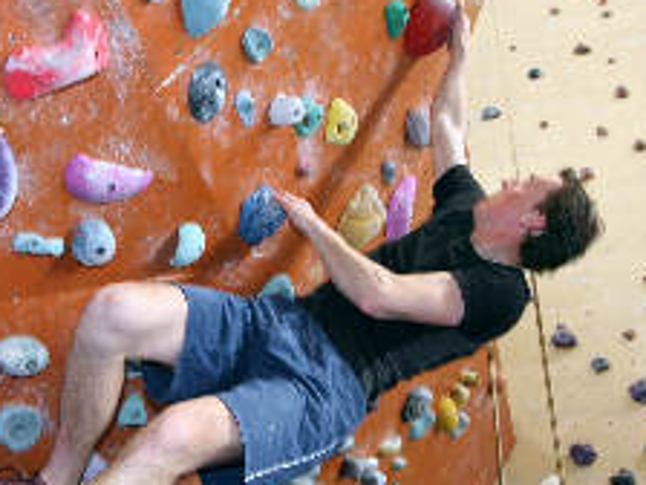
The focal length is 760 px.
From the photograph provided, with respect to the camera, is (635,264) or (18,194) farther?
(635,264)

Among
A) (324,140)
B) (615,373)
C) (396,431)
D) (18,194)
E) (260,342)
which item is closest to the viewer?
(18,194)

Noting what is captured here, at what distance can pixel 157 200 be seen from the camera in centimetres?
157

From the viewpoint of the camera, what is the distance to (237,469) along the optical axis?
1.48 m

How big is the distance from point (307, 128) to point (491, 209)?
1.62ft

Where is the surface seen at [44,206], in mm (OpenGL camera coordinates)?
(-528, 66, -1386)

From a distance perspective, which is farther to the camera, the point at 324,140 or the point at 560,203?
the point at 324,140

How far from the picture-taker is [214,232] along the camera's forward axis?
171 cm

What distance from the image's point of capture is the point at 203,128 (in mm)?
1623

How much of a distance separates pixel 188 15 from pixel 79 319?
0.65 m

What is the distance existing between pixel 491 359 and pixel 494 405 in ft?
0.56

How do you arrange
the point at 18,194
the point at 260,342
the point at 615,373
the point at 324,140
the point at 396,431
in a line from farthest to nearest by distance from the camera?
the point at 615,373 → the point at 396,431 → the point at 324,140 → the point at 260,342 → the point at 18,194

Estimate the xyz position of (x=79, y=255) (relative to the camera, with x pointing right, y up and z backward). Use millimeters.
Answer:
(-483, -27, -1448)

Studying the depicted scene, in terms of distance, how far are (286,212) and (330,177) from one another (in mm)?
361

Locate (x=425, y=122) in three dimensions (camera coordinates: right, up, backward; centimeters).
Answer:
(29, 35, -231)

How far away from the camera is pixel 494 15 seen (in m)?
3.95

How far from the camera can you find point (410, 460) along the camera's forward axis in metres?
2.45

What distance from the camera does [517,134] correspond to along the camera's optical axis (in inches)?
139

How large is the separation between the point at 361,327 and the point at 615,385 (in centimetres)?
150

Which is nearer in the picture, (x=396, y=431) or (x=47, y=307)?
(x=47, y=307)

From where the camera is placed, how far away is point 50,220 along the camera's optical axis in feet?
4.60

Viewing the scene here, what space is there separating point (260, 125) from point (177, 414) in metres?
0.73

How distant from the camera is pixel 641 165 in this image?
3.25 meters
